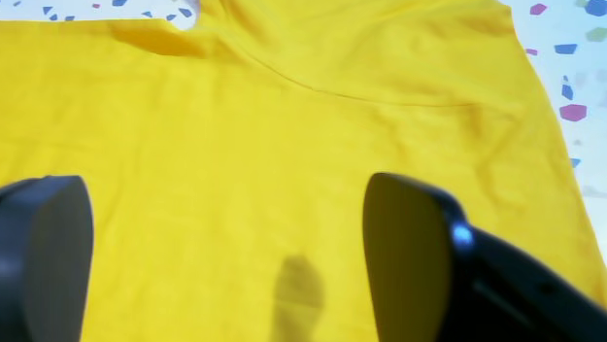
From the camera, how far is pixel column 475, row 287, in cm?
8.0 cm
From the camera, how far is pixel column 276, row 311, in cm?
28.9 cm
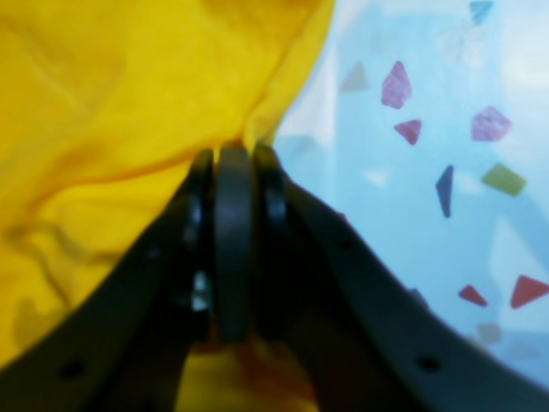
From the camera, how far is pixel column 346, row 47, in cm?
13.4 cm
From the camera, how far is pixel column 153, row 148, in cm?
12.4 cm
